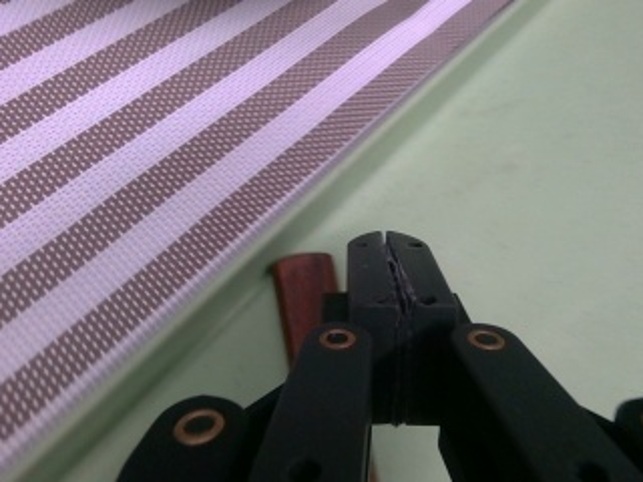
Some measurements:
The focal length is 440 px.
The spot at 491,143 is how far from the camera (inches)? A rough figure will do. 6 inches.
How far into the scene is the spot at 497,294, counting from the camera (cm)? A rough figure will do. 13 centimetres.
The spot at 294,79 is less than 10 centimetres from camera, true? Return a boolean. False
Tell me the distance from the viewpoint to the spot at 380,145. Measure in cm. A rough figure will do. 14 centimetres.
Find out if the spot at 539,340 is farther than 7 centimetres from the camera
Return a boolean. True
